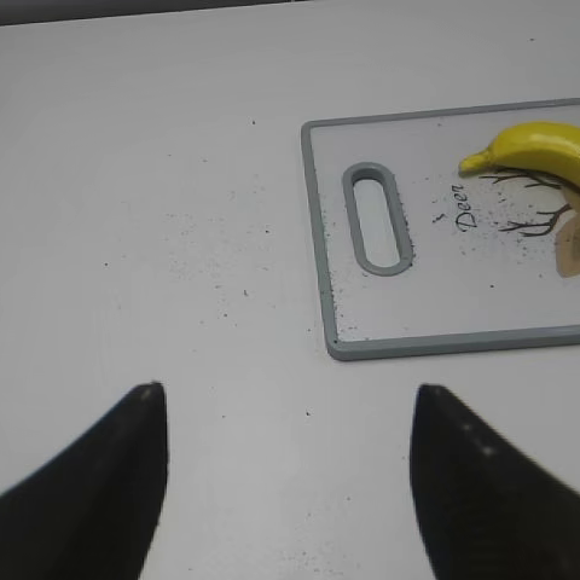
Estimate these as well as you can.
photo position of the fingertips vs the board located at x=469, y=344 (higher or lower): lower
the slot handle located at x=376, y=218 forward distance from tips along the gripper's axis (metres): 0.326
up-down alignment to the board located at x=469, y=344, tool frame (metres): down: 0.099
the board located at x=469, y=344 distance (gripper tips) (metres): 0.276
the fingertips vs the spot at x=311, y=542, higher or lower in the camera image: higher
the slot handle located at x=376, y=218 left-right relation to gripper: right
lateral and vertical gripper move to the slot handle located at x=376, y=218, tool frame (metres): right: 0.068, down: 0.044
